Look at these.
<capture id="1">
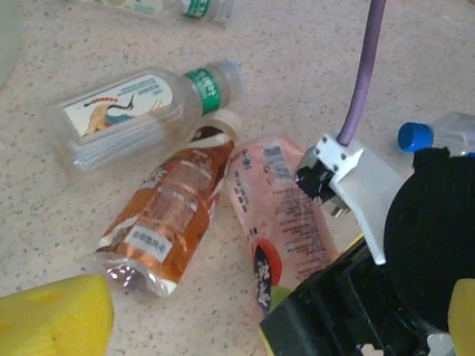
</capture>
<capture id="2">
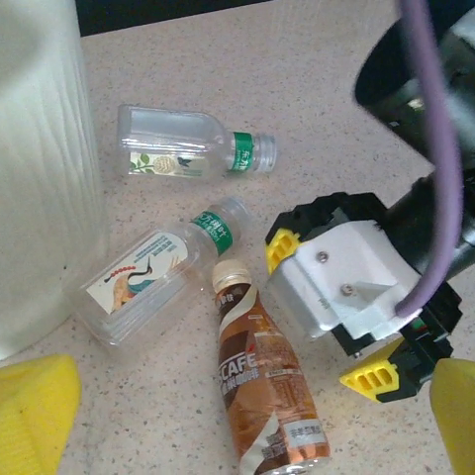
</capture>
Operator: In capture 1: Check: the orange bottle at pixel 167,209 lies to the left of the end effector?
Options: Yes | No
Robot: Yes
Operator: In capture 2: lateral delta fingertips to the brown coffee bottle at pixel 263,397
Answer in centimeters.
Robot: 0.6 centimetres right
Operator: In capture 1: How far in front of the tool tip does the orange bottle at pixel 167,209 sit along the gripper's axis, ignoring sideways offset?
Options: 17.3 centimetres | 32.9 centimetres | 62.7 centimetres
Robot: 17.3 centimetres
